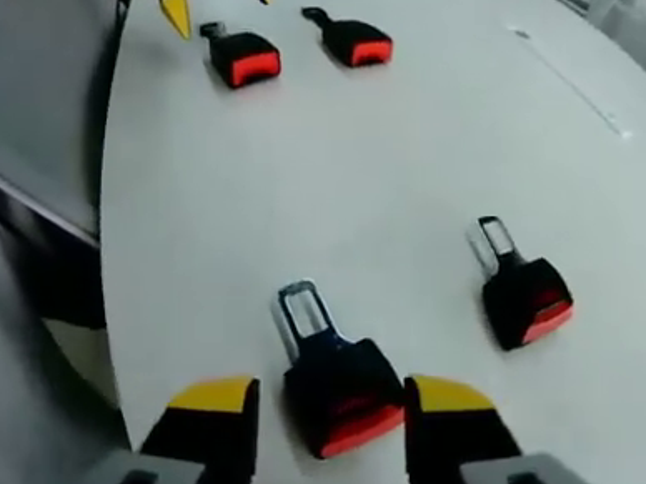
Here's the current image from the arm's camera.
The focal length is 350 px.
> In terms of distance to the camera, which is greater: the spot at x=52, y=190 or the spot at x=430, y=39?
The spot at x=430, y=39.
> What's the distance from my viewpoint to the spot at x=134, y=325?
Roughly 17.4cm.
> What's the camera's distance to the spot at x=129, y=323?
Roughly 17.5cm.
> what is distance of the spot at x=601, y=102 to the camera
Roughly 37.9cm.
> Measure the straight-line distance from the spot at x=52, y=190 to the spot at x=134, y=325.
Roughly 11.0cm.
